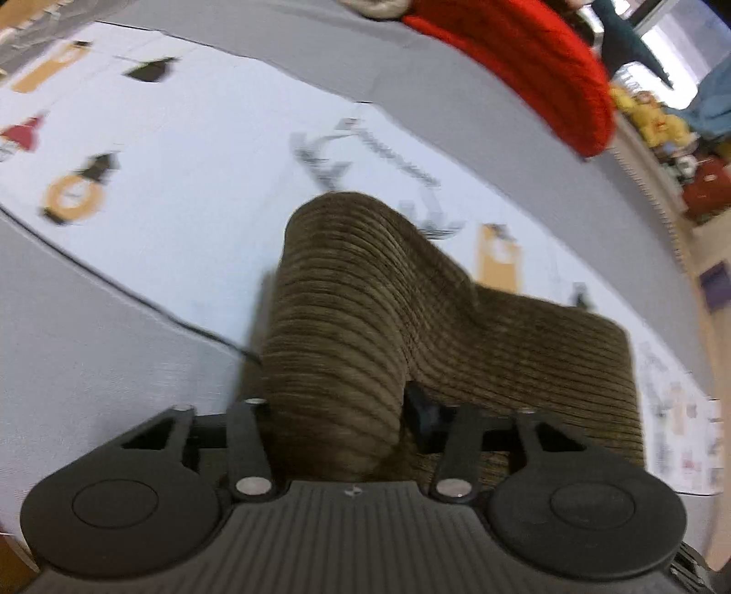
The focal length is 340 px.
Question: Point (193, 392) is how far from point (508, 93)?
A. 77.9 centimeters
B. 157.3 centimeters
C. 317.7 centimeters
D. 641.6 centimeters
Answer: A.

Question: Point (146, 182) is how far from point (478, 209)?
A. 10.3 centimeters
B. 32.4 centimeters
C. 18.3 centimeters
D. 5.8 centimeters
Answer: B.

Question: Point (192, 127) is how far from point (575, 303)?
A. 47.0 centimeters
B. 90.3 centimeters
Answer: A.

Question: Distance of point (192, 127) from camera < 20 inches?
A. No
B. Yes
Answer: B.

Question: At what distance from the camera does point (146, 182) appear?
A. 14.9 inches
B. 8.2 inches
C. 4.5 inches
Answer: B.

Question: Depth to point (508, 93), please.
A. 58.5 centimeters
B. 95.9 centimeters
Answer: A.

